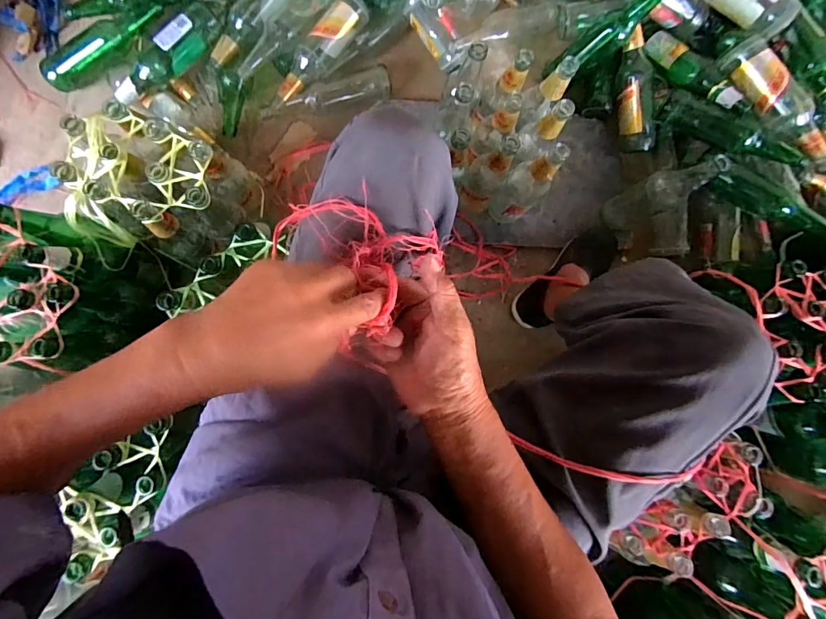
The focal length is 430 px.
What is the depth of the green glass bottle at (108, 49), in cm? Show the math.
Edges: (50, 84), (159, 6)
True span ≈ 25.8 cm
Span in pixels = √((159 - 50)² + (84 - 6)²) = 134 px
Distance from the camera = focal length · true span / span in pixels = 430 · 25.8 / 134 = 82.8 cm
